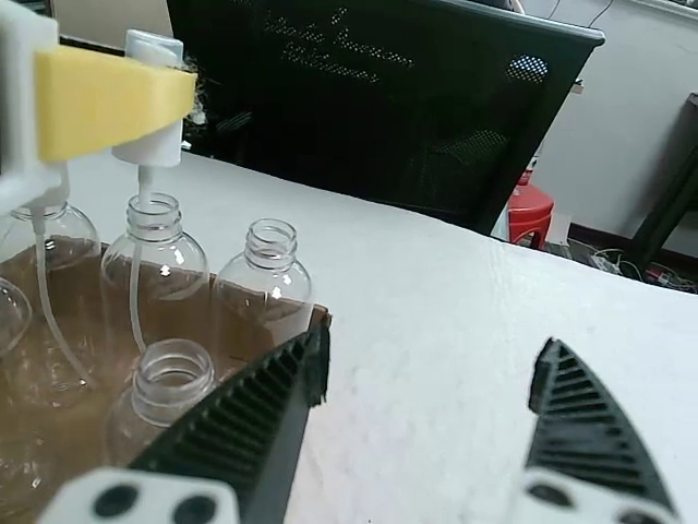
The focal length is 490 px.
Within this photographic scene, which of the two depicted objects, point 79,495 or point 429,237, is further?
point 429,237

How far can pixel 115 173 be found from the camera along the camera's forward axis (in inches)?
16.30

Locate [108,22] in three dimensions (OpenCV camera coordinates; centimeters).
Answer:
(-55.5, -53.0, 108.9)

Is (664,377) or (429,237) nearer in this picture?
(664,377)

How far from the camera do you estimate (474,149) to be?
0.569m

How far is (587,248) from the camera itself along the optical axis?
209.6 centimetres

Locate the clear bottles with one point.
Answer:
(269, 284)

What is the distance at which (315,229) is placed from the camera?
0.410 metres

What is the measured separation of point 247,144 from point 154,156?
48.5cm

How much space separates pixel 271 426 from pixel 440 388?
218 mm

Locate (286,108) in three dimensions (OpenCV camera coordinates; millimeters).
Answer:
(-86, -181, 580)

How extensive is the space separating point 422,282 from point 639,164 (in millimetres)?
1952

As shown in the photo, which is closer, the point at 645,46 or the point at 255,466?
the point at 255,466

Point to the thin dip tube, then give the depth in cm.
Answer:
(134, 284), 19.0 cm

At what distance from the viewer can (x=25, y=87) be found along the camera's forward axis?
9.8 centimetres

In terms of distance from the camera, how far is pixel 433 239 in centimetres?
43.6

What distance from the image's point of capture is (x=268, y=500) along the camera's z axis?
0.086 m

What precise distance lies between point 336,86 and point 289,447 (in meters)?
0.499

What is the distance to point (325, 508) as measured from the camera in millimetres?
223
